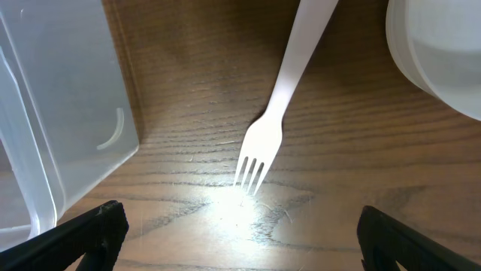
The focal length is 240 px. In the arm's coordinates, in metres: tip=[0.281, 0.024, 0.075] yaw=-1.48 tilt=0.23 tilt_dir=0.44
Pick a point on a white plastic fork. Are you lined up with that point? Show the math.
White plastic fork: at (261, 144)
Going straight down, the gripper lands at: (248, 157)
Error right in the picture ≈ 0.009 m
Error up in the picture ≈ 0.010 m
Picture right, in the arm's axes = (cos(yaw), sin(yaw)) = (cos(-1.48), sin(-1.48)) = (0.091, -0.996)
Picture up, in the arm's axes = (-sin(yaw), cos(yaw)) = (0.996, 0.091)
Move = error right · picture right + error up · picture up = 0.009 · (0.091, -0.996) + 0.010 · (0.996, 0.091) = (0.011, -0.008) m
Target = tip + move = (0.281, 0.024) + (0.011, -0.008) = (0.292, 0.016) m
Length of the move = √(0.011² + (-0.008)²) = 0.014 m
Lined up (within 0.02 m)? 0.014 < 0.02, so yes
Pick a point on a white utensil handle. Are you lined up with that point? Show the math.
White utensil handle: at (306, 25)
Going straight down, the gripper lands at: (248, 157)
Error right in the picture ≈ 0.034 m
Error up in the picture ≈ 0.088 m
Picture right, in the arm's axes = (cos(yaw), sin(yaw)) = (cos(-1.48), sin(-1.48)) = (0.091, -0.996)
Picture up, in the arm's axes = (-sin(yaw), cos(yaw)) = (0.996, 0.091)
Move = error right · picture right + error up · picture up = 0.034 · (0.091, -0.996) + 0.088 · (0.996, 0.091) = (0.091, -0.026) m
Target = tip + move = (0.281, 0.024) + (0.091, -0.026) = (0.372, -0.002) m
Length of the move = √(0.091² + (-0.026)²) = 0.095 m
Lined up (within 0.02 m)? 0.095 ≥ 0.02, so no
